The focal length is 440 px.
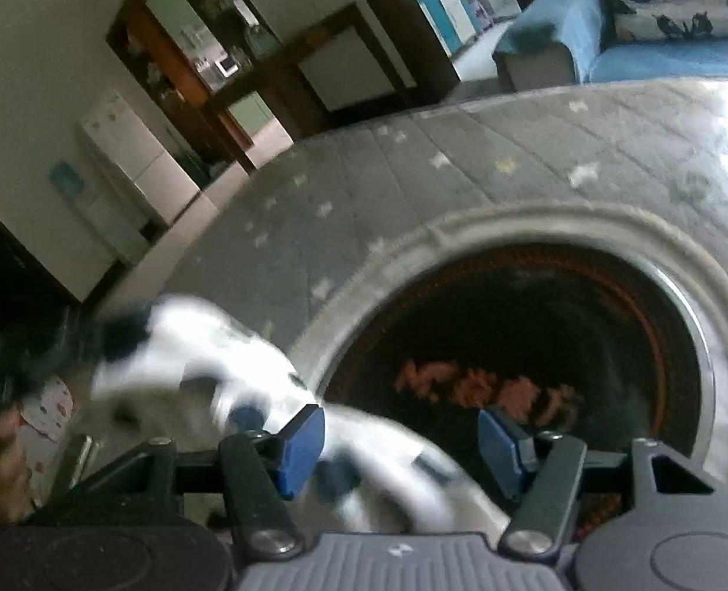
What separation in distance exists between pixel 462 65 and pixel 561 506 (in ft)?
10.111

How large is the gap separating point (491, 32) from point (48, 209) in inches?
168.64

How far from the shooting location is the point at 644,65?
888 millimetres

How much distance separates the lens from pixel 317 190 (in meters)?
0.529

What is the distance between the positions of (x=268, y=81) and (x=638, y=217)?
1.981 m

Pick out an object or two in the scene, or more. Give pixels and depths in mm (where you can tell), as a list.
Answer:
- quilted table cover (664, 149): 254 mm
- spotted cloth (260, 372)
- spotted garment (213, 366)
- star-quilted table (518, 161): 341 mm

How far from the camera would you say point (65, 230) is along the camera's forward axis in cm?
354.3

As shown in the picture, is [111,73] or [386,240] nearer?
[386,240]

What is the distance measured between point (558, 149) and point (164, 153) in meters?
4.214

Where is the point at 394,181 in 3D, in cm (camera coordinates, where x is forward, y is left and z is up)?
(43.3, -3.0, 11.6)

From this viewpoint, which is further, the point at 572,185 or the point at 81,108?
the point at 81,108

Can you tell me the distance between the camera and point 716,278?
0.176 meters

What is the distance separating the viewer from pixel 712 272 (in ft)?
0.589

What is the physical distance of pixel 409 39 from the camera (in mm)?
2102

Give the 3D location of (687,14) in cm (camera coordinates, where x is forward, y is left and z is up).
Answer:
(84.8, -96.1, 88.7)

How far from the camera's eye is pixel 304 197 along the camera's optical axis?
0.536 metres

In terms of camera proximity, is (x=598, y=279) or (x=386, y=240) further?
(x=386, y=240)

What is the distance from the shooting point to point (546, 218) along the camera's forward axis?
11.07 inches
